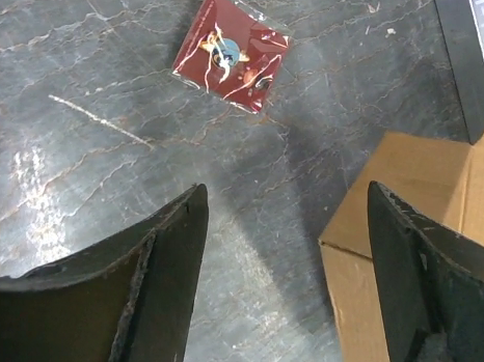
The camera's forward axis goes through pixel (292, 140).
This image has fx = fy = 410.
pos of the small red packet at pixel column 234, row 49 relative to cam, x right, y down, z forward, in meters (-0.040, -0.063, 0.280)
